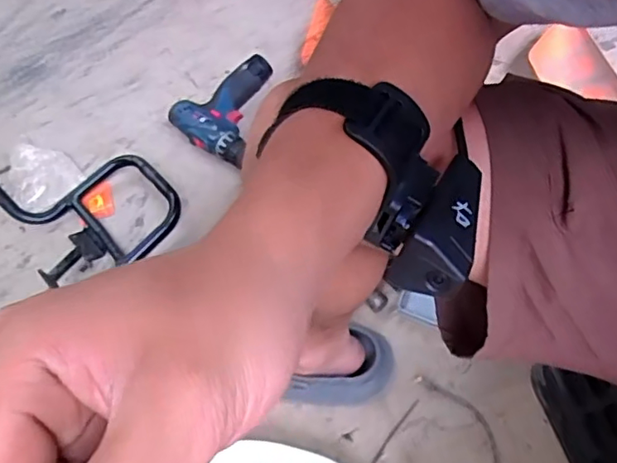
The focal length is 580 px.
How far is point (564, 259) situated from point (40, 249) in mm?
738

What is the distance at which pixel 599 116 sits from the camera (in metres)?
0.35

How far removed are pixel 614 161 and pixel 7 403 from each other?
319 mm

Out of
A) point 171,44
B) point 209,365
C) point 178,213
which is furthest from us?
point 171,44

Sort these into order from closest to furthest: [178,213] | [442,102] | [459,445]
[442,102] → [459,445] → [178,213]

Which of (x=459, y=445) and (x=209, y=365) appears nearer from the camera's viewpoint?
(x=209, y=365)

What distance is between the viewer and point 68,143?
0.93m

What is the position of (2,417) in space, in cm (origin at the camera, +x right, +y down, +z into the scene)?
(-7.0, 4.2, 14.0)

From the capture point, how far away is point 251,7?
107.3cm

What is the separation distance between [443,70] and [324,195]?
0.10m

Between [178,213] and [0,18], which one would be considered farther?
[0,18]

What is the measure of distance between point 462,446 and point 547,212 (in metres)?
0.40

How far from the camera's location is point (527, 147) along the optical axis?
1.050 ft

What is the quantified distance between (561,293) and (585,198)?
0.07 meters

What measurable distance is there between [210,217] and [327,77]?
648mm

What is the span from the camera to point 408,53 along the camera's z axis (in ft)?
0.80

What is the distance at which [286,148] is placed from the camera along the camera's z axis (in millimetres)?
208

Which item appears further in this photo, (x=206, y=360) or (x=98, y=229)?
(x=98, y=229)

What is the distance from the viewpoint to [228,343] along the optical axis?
0.15 metres

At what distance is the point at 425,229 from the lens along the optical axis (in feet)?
0.78

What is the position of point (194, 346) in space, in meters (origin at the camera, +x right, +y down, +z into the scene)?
(-0.027, 0.027, 0.143)

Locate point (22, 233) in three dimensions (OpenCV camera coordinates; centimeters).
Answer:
(-41.4, -0.1, 85.8)

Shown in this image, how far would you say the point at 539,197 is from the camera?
1.066ft
